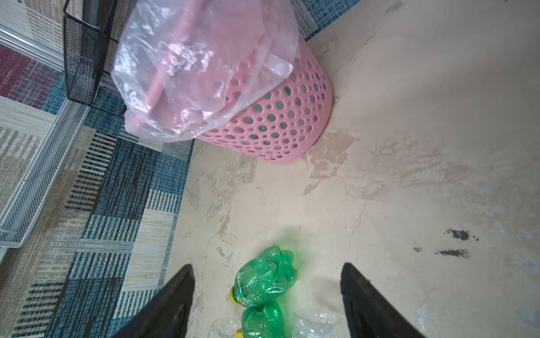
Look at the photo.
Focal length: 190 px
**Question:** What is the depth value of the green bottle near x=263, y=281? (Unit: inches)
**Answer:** About 10.3 in

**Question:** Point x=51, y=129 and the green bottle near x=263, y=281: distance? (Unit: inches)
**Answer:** About 28.2 in

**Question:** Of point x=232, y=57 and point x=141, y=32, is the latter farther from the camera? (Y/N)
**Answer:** N

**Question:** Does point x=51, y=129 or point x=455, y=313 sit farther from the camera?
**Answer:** Point x=51, y=129

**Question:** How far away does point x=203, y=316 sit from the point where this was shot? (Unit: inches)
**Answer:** About 17.2 in

